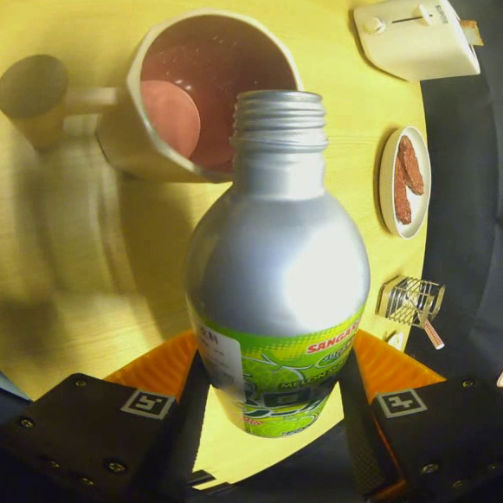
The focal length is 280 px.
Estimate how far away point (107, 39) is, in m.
0.15
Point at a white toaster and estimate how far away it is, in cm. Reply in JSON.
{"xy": [418, 35], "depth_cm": 26.8}
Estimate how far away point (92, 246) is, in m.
0.17
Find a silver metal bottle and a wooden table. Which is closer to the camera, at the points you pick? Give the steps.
Silver metal bottle: at (278, 257), depth ≈ 7.4 cm
Wooden table: at (42, 257), depth ≈ 14.6 cm
Compare the depths: 7.4 < 14.6
Answer: silver metal bottle
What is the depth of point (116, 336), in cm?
17.8
